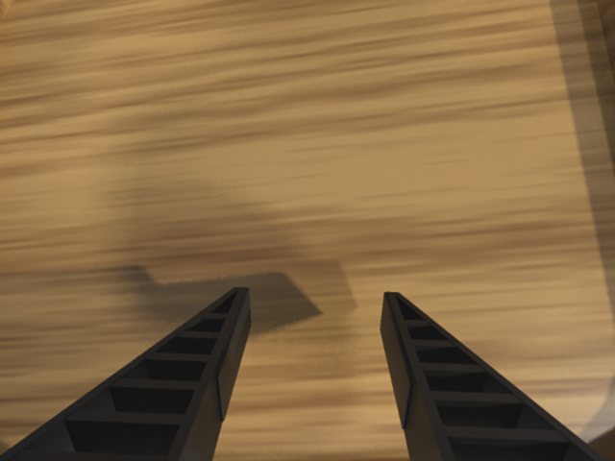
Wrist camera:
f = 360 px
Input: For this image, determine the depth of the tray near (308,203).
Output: 11.6cm
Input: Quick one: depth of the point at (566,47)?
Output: 11.5cm
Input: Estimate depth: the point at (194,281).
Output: 11.6cm
